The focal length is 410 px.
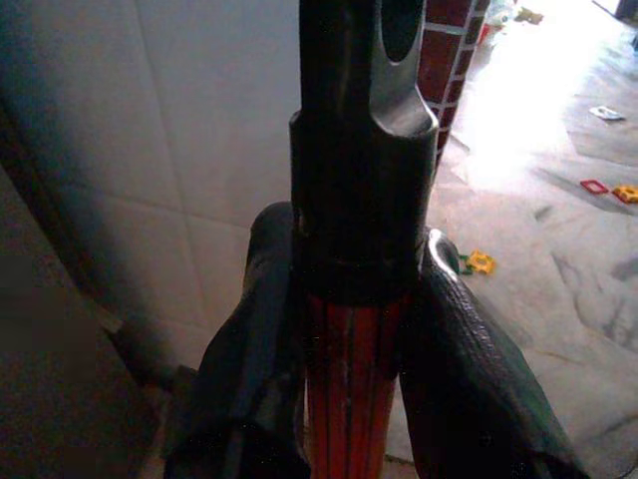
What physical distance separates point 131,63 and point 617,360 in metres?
1.125

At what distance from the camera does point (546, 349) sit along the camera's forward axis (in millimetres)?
949

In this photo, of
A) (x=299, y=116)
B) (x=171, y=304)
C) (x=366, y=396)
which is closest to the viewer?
(x=299, y=116)

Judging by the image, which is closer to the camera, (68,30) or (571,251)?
(68,30)

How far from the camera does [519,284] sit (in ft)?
3.555

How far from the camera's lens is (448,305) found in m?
0.069

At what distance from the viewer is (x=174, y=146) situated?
1.258ft

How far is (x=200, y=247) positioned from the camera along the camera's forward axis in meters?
0.480

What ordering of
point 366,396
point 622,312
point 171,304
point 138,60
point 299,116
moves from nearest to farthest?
1. point 299,116
2. point 366,396
3. point 138,60
4. point 171,304
5. point 622,312

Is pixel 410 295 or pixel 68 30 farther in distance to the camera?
pixel 68 30

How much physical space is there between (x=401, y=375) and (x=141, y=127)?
37.5 centimetres

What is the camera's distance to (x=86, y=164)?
0.437 meters

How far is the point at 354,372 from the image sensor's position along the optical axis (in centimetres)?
8.1

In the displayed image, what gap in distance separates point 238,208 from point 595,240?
122.6 cm

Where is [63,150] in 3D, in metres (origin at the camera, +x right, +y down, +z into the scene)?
(-0.273, -0.094, 0.432)

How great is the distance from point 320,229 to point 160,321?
64.3 centimetres

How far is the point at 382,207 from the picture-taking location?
61mm

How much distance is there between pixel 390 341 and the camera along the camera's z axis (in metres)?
0.078

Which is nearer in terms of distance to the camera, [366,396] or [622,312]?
[366,396]

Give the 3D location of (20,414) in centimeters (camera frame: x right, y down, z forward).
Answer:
(-29.7, 17.4, 40.4)

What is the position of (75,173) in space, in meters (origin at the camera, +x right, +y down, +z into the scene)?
(-0.273, -0.073, 0.452)

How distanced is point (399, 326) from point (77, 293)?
0.469 meters

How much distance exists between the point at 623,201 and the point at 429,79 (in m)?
1.460
